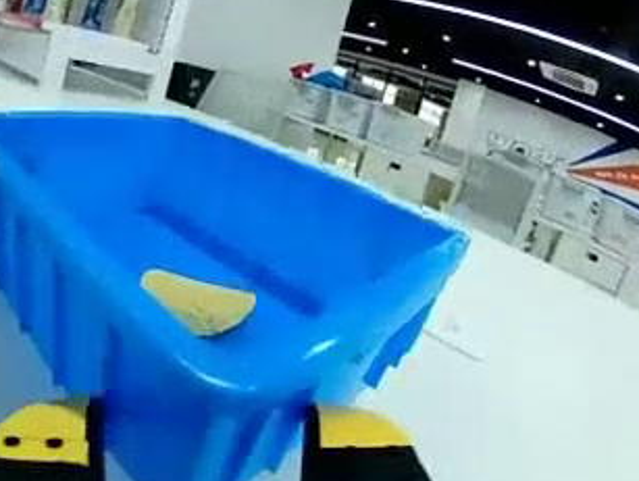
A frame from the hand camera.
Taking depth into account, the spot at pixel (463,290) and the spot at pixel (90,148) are 16 inches apart.
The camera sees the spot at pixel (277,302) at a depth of 9 inches.
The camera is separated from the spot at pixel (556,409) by 12 inches.
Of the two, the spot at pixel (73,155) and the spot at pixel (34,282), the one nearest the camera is the spot at pixel (34,282).
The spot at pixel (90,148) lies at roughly 10 inches from the camera.
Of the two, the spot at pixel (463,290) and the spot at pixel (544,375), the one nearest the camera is the spot at pixel (544,375).
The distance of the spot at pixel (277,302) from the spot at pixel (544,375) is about 11 inches.
